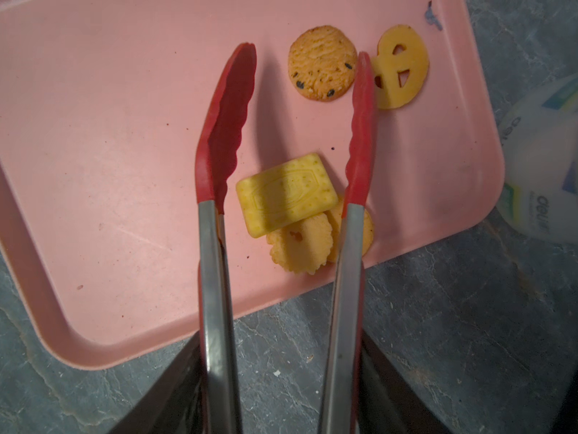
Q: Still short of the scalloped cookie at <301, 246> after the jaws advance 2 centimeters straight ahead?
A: Yes
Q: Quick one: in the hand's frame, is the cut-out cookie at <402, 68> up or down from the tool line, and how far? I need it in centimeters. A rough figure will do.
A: Up 9 centimeters
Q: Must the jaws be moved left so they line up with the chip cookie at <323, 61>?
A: No
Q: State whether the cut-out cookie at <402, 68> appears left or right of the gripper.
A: Right
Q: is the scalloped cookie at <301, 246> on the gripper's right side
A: Yes
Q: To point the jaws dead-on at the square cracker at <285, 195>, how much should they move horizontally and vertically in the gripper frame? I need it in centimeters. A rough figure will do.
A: Right 0 centimeters, then up 3 centimeters
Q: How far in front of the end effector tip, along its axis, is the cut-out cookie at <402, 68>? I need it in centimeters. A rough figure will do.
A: Approx. 11 centimeters
